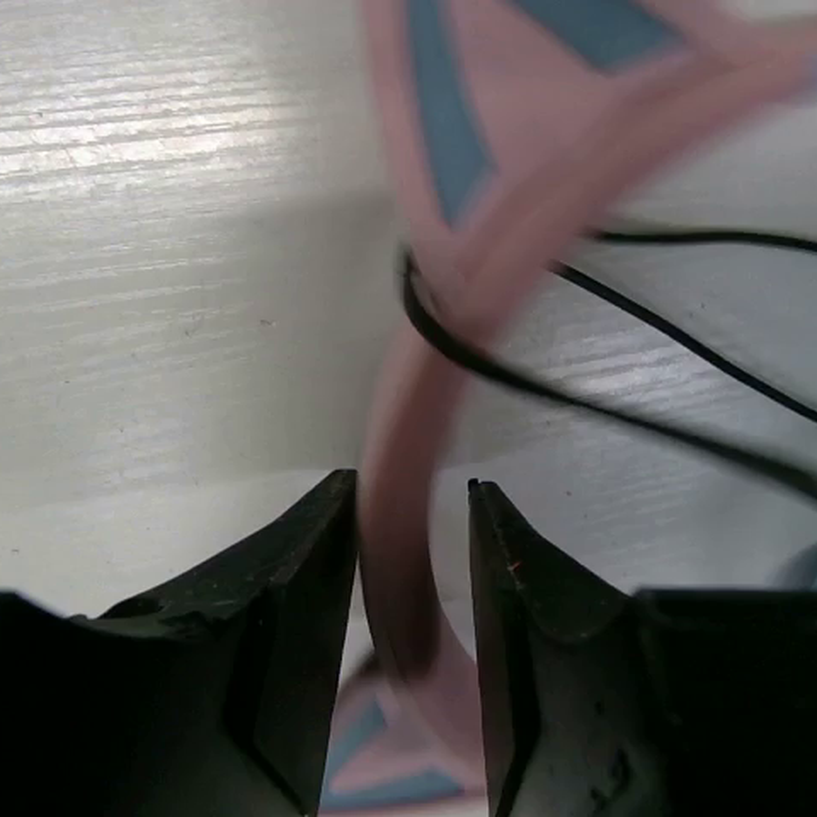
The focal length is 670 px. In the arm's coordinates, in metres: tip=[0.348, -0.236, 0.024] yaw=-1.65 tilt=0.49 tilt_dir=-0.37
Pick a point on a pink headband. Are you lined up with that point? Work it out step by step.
Pink headband: pixel (412, 426)
Where the gripper would land: (410, 489)
Offset right in the picture ≈ 0.000 m
Offset up in the picture ≈ 0.018 m
Picture right, in the arm's axes = (cos(yaw), sin(yaw)) = (cos(-1.65), sin(-1.65)) = (-0.079, -0.997)
Picture up, in the arm's axes = (-sin(yaw), cos(yaw)) = (0.997, -0.079)
Move = offset right × picture right + offset up × picture up = 0.000 × (-0.079, -0.997) + 0.018 × (0.997, -0.079) = (0.018, -0.001) m
Target = tip + move = (0.348, -0.236) + (0.018, -0.001) = (0.366, -0.237) m
Length of the move = √(0.018² + (-0.001)²) = 0.018 m
Lined up (within 0.02 m)? 0.018 < 0.02, so yes
